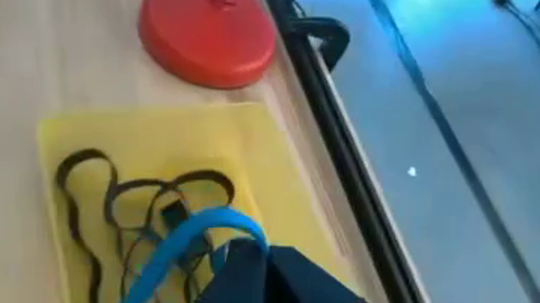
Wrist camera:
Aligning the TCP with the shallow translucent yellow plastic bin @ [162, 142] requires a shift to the left.
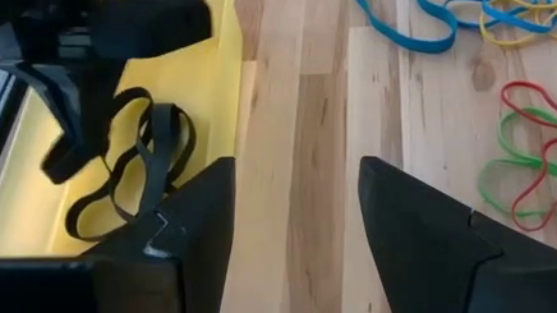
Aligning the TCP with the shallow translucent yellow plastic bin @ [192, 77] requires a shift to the left.
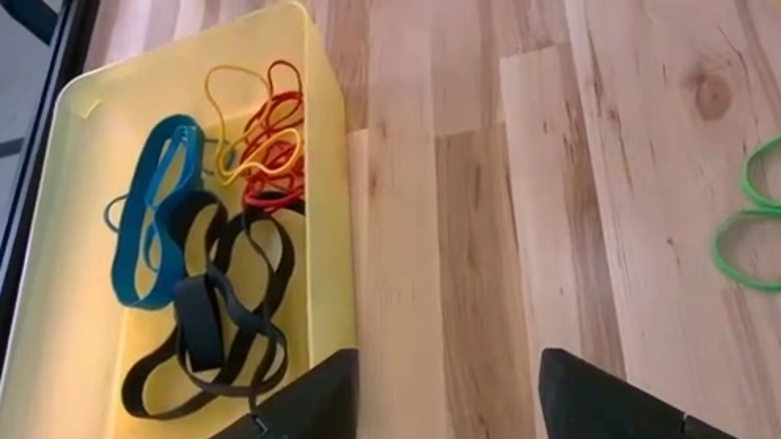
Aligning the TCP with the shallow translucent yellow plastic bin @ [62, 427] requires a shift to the left.
